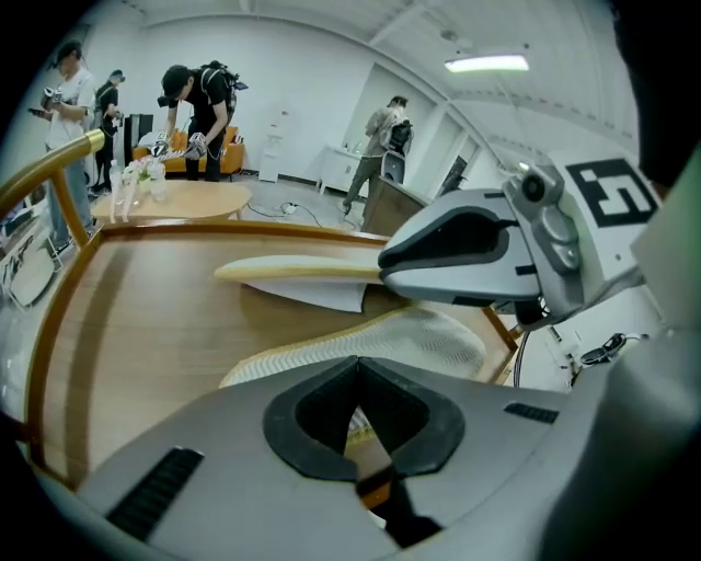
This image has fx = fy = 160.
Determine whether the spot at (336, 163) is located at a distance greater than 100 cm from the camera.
Yes

